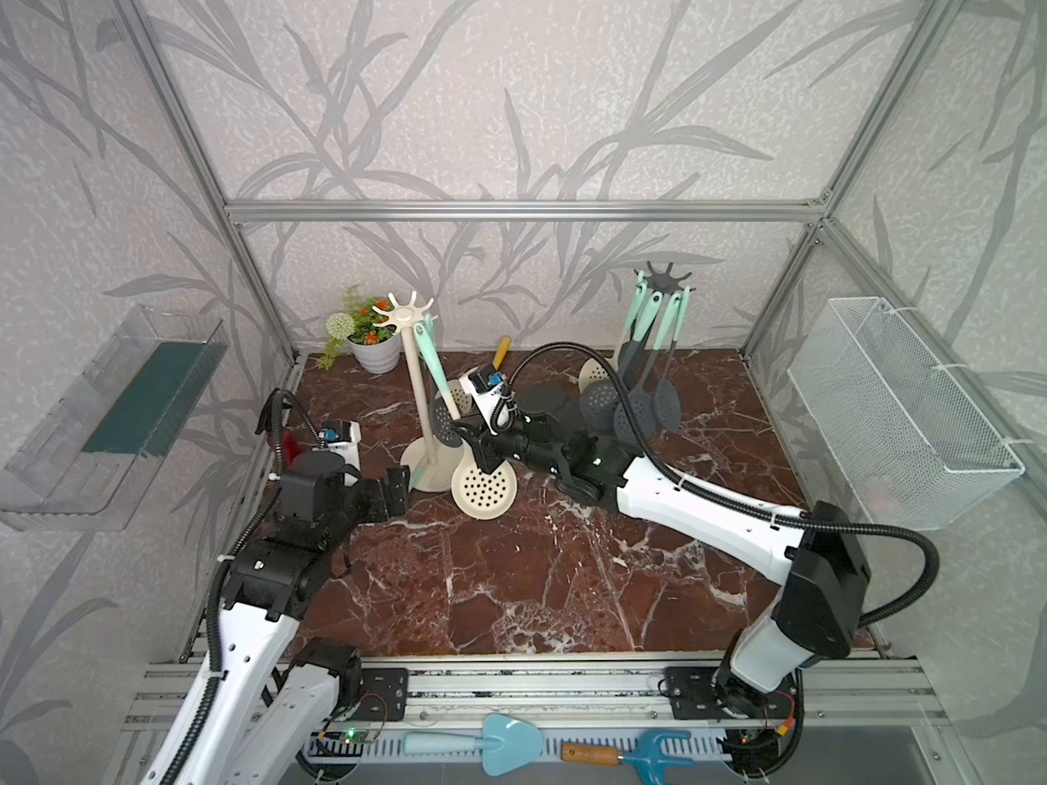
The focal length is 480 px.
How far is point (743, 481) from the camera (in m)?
0.997
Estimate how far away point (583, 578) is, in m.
0.868
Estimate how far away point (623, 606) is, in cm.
83.6
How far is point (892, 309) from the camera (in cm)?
78.2
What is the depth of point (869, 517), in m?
0.731
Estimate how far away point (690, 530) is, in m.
0.516
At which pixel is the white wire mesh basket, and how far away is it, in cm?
(917, 441), 63.0 cm
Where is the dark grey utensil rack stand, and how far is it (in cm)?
(672, 283), 77.5 cm
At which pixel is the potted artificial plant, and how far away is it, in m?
(374, 348), 1.090 m
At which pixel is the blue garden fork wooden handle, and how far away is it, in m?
(648, 762), 0.683 m
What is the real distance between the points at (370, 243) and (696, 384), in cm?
82.2
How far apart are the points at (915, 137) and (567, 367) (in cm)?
74.7
